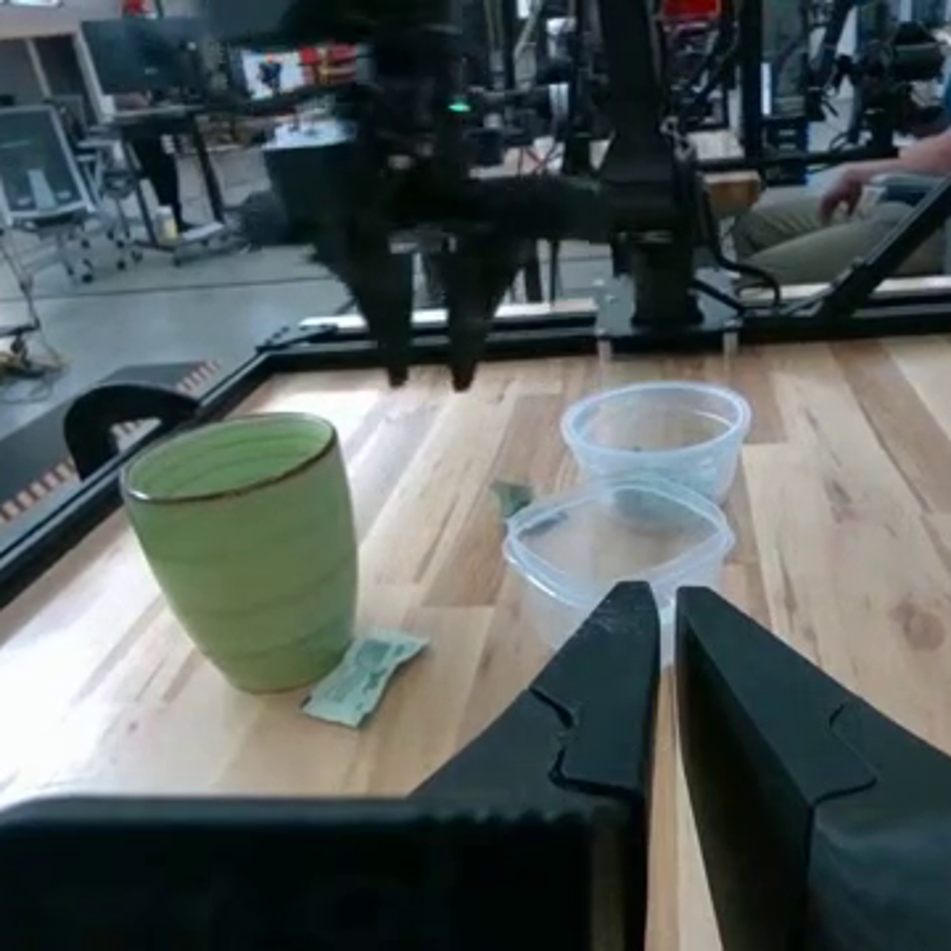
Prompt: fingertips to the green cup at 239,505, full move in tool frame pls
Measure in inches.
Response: 6.0 in left; 2.7 in down; 8.6 in forward

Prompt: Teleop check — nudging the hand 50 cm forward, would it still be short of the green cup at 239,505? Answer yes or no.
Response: no

